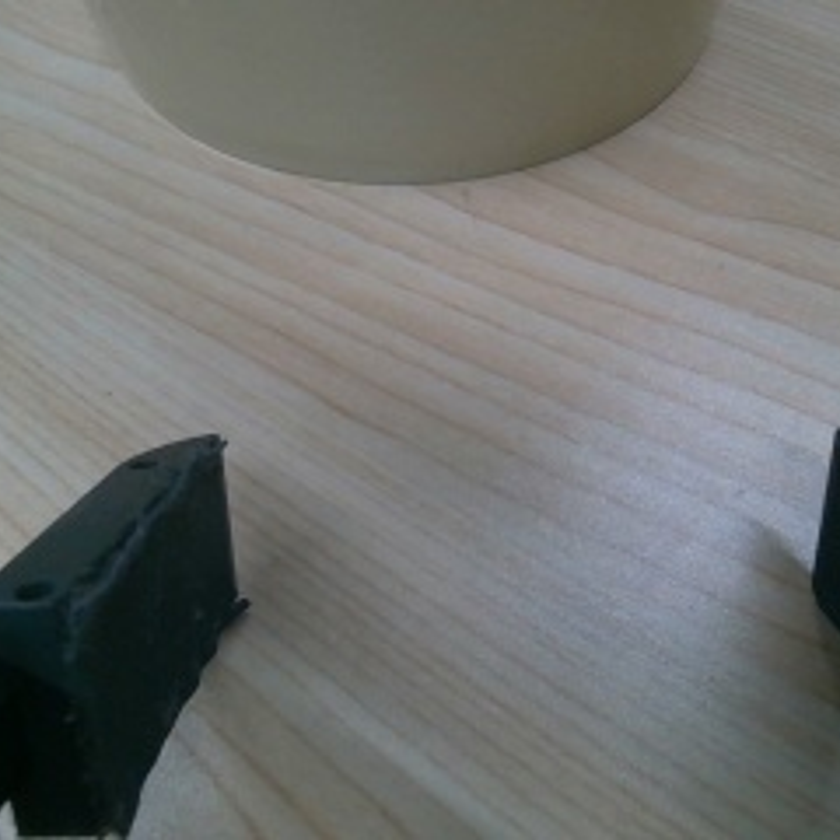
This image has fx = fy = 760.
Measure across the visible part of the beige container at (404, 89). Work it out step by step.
Actual span ≈ 10.1 cm
Edge pixels: (141, 92), (670, 92)
Span in the image = 670 - 141 = 529 px
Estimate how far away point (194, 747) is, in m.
0.093
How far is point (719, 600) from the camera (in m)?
0.102
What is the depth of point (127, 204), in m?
0.136
